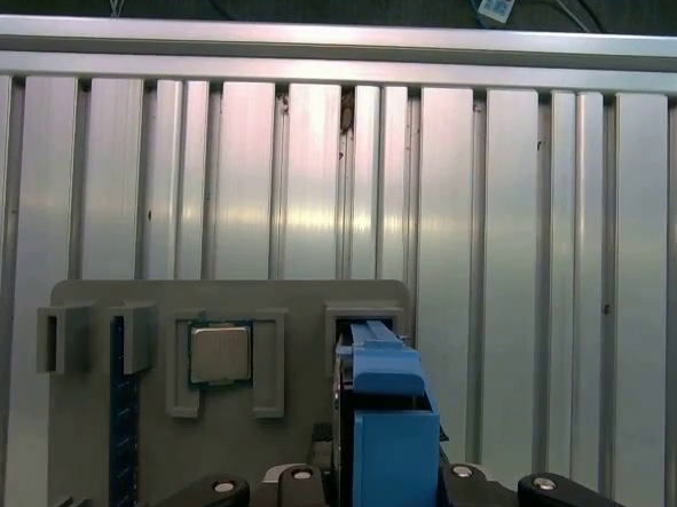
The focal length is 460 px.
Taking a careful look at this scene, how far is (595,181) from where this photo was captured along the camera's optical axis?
27.3 cm

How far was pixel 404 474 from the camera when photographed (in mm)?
108

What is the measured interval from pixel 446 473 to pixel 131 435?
0.204 metres

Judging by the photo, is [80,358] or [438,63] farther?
[438,63]

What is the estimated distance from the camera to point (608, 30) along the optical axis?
1.148 meters

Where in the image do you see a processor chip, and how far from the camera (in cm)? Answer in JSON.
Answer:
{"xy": [220, 351], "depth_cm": 25.0}

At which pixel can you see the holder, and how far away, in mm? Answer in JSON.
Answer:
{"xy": [270, 364], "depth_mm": 251}

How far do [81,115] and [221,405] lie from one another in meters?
0.196

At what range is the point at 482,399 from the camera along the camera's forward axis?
0.867 feet

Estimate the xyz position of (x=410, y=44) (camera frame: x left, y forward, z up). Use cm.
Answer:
(-4.4, 27.8, 12.8)

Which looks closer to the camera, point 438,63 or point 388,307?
point 388,307

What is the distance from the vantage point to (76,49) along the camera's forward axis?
0.284 m

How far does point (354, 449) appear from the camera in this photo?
110 millimetres

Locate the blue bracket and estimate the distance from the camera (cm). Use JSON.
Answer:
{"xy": [390, 444], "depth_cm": 11.0}

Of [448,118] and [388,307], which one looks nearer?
[388,307]

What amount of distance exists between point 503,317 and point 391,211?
0.092m

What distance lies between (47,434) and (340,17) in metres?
1.141

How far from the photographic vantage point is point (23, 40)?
0.281 metres

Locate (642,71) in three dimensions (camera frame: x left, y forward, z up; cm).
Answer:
(-18.9, 28.1, 11.4)

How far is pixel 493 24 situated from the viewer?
1.136 metres
